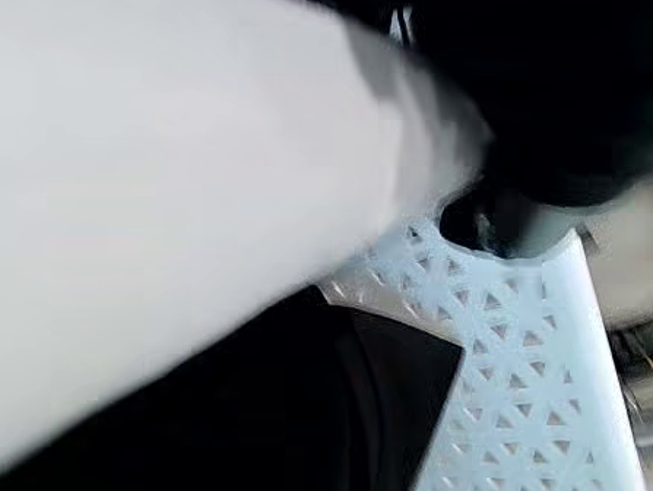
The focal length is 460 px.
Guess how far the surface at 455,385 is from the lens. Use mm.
172 mm, roughly.
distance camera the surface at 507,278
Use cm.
The depth is 16.4 cm.
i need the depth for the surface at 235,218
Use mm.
It's about 66 mm away.
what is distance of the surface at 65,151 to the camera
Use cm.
Looks like 5.1 cm.
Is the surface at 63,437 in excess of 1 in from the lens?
yep
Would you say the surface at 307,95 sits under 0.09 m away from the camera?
yep
